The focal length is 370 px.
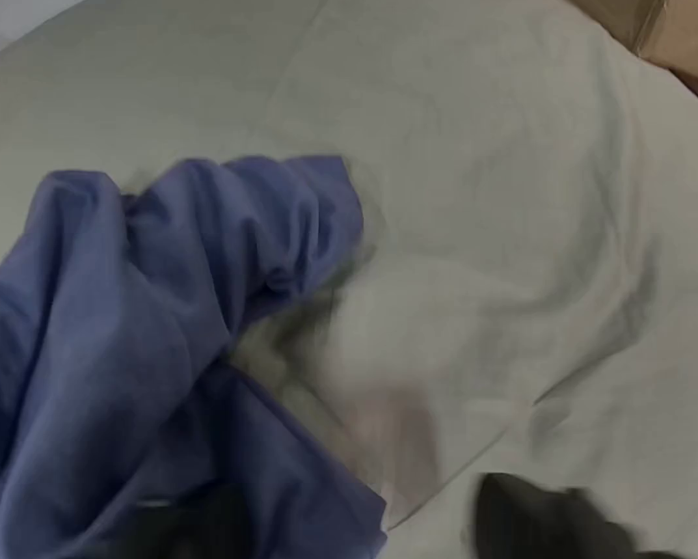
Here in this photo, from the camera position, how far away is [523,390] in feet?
0.42

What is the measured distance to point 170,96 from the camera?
0.733 ft

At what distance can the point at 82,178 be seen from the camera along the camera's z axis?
4.45 inches

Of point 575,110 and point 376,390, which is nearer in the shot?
point 376,390

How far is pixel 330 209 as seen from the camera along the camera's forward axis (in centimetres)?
14.9

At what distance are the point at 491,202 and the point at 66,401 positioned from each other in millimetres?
186

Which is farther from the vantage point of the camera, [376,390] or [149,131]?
[149,131]

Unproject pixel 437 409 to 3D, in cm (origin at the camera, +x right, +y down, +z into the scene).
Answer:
(3.2, 4.7, 12.5)

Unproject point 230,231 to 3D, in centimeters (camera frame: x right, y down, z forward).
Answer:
(-4.2, -1.7, 12.7)

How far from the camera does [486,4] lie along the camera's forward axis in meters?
0.31

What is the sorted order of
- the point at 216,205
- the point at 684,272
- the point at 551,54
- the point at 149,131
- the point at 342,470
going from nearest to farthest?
the point at 342,470, the point at 216,205, the point at 684,272, the point at 149,131, the point at 551,54

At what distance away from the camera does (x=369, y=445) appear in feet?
0.39

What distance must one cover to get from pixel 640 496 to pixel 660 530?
0.02m

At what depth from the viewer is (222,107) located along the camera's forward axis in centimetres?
21.1

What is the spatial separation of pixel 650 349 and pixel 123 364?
208 mm

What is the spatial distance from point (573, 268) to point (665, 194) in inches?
4.71

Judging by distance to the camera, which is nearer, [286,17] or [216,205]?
[216,205]

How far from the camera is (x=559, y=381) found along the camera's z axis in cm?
12.9

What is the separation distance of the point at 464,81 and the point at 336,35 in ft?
0.36

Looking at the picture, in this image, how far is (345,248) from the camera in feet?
0.49

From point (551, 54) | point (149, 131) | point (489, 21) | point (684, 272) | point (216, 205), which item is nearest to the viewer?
point (216, 205)

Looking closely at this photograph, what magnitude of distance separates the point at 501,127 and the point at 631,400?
0.548 ft

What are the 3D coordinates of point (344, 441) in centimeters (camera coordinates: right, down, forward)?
(-0.2, 5.6, 12.0)
